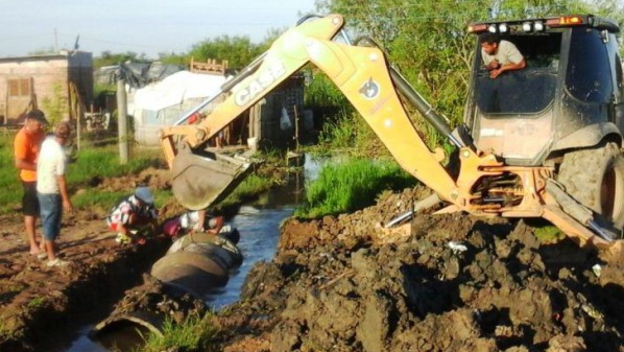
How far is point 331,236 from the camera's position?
38.9 ft

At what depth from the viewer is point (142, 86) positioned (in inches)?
1288

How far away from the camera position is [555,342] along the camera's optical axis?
19.3 ft

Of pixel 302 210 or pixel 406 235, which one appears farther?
pixel 302 210

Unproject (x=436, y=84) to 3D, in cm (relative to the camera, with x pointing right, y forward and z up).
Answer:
(275, 2067, 202)

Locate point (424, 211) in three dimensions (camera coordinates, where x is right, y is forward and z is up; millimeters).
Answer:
(1331, 11111, -421)

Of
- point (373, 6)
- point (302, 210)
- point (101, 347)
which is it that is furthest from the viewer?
point (373, 6)

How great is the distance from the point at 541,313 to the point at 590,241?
121 inches

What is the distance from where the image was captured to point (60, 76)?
28563mm

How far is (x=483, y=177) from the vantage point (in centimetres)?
1034

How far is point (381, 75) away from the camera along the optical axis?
407 inches

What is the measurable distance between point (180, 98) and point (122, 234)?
1256cm

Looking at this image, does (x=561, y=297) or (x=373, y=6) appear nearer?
(x=561, y=297)

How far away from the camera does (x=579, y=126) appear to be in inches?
408

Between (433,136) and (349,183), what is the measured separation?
3.99 m

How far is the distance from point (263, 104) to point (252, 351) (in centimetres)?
1615

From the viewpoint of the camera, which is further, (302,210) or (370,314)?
(302,210)

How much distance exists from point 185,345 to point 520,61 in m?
5.40

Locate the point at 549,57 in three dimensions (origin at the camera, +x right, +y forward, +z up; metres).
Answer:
(2.71, 10.74, 1.35)

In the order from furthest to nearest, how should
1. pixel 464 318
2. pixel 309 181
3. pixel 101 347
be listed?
pixel 309 181 → pixel 101 347 → pixel 464 318

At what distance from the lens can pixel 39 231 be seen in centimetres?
1183

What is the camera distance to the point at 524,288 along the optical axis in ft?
23.6

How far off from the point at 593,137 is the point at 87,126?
63.0 feet
